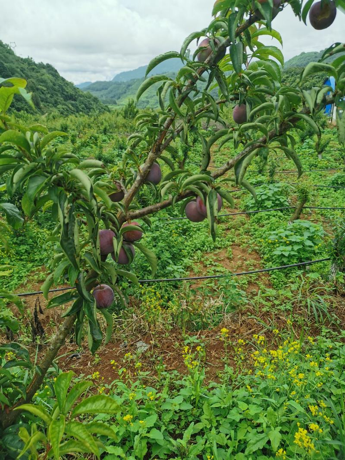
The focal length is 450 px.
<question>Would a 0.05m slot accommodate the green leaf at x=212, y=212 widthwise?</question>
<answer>yes</answer>
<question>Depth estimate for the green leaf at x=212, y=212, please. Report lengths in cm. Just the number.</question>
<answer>104.4</answer>
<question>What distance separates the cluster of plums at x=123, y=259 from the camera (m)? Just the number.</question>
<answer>1.146</answer>
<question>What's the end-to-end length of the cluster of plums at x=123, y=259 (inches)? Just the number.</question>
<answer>8.8</answer>
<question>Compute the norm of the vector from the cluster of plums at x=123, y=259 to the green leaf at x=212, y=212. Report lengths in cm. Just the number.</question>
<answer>26.5</answer>
